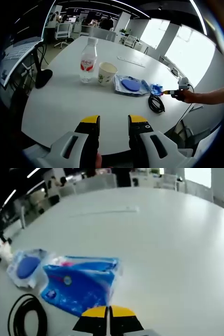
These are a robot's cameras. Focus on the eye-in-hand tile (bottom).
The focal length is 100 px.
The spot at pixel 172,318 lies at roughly 3.8 in from the camera.
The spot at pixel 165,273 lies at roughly 5.9 in from the camera.
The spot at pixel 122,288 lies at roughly 5.7 in from the camera.
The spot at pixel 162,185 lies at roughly 84.1 in from the camera.
